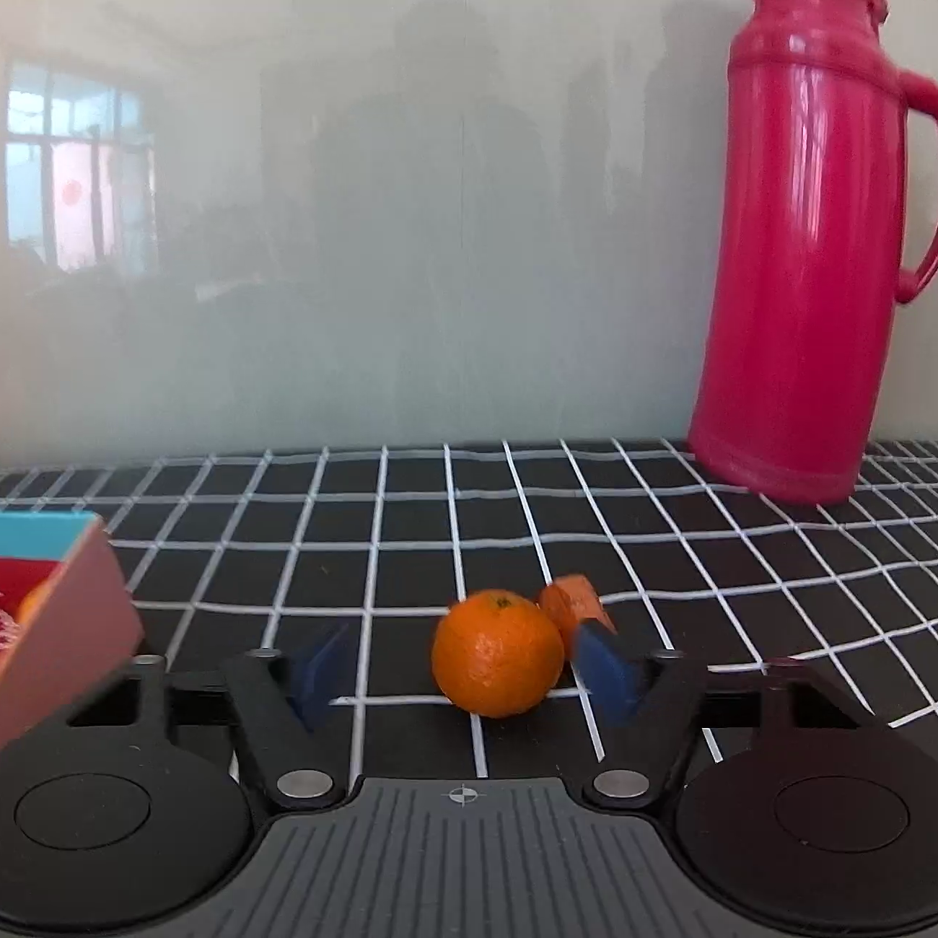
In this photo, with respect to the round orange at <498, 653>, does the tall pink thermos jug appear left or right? right
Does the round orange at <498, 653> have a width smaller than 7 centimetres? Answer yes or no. Yes.
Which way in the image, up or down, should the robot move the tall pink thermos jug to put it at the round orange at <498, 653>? down
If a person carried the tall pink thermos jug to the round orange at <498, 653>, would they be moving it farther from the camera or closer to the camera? closer
